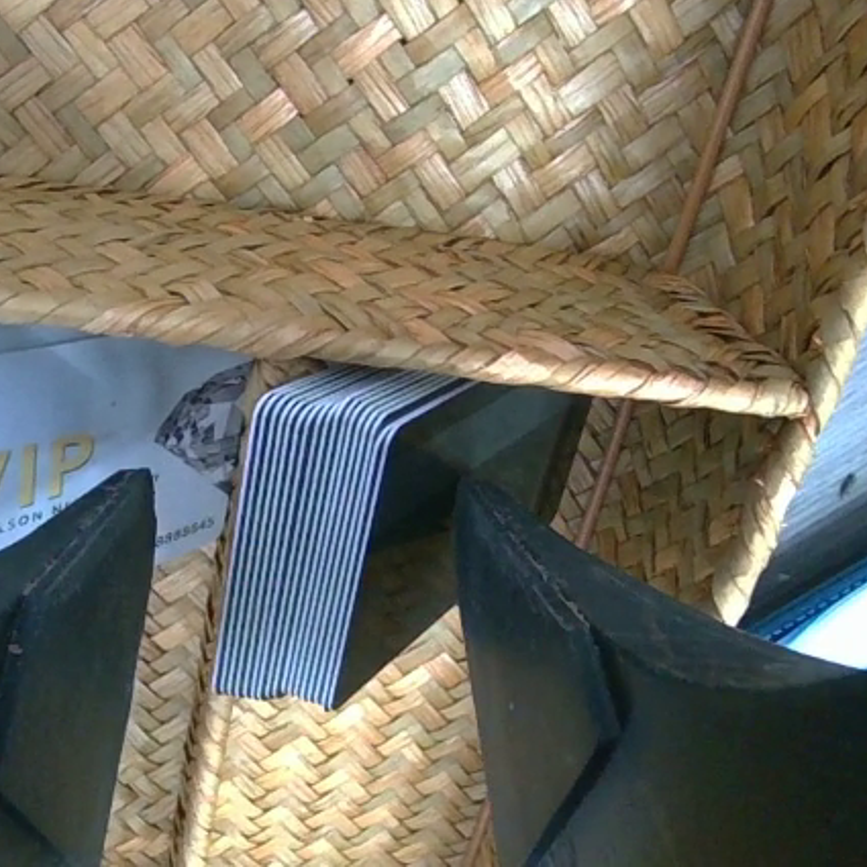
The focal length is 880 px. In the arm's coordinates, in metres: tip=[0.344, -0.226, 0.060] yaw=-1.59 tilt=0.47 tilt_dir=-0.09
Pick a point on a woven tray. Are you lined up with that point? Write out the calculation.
Woven tray: at (419, 62)
Where the gripper would land: (295, 488)
Error right in the picture ≈ 0.024 m
Error up in the picture ≈ 0.065 m
Picture right, in the arm's axes = (cos(yaw), sin(yaw)) = (cos(-1.59), sin(-1.59)) = (-0.019, -1.000)
Picture up, in the arm's axes = (-sin(yaw), cos(yaw)) = (1.000, -0.019)
Move = error right · picture right + error up · picture up = 0.024 · (-0.019, -1.000) + 0.065 · (1.000, -0.019) = (0.065, -0.025) m
New position = tip + move = (0.344, -0.226) + (0.065, -0.025) = (0.409, -0.251) m
Length of the move = √(0.065² + (-0.025)²) = 0.070 m
Lined up (within 0.02 m)? 0.070 ≥ 0.02, so no
